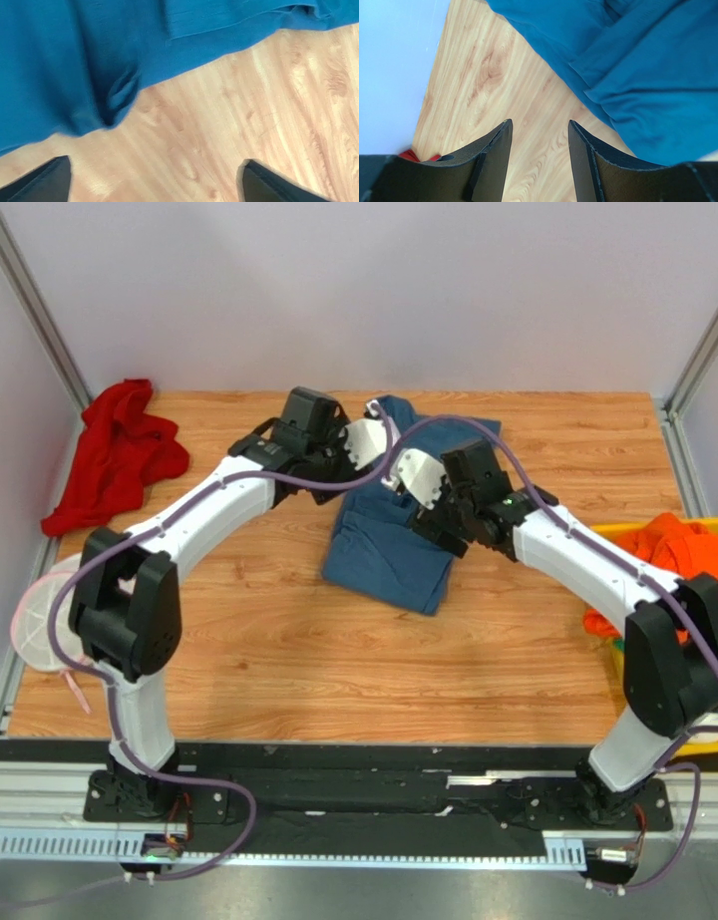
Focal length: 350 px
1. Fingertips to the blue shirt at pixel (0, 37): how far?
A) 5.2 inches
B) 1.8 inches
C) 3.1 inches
A)
